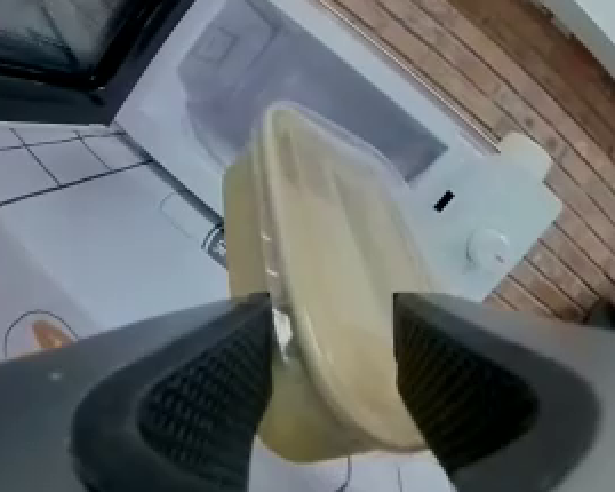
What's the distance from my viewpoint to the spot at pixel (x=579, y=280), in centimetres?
85.9 cm or so.
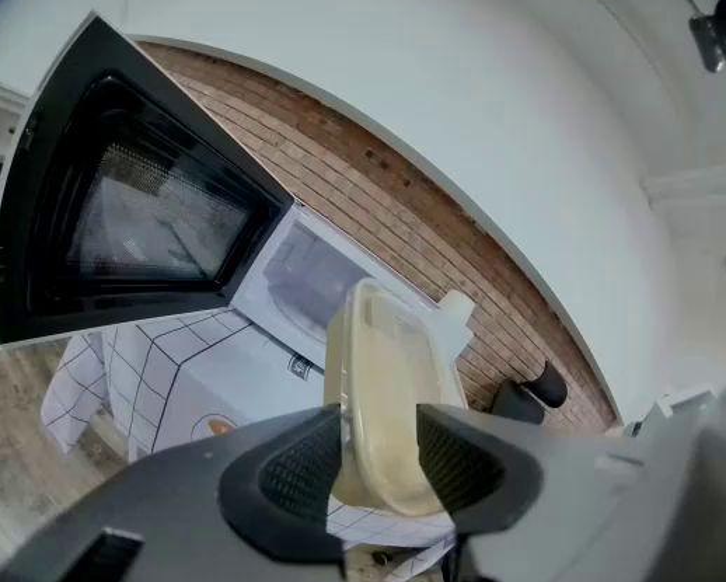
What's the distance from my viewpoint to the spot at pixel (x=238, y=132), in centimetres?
75.1 cm or so.
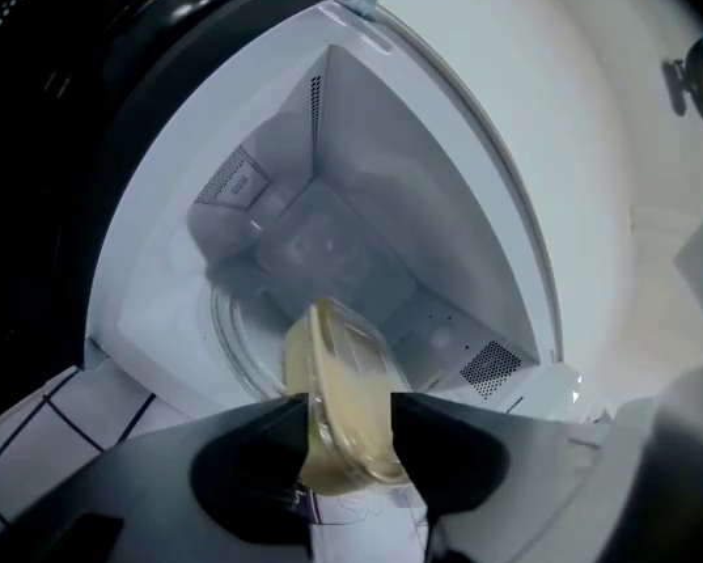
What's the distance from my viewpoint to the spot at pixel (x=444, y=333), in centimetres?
26.4 cm or so.
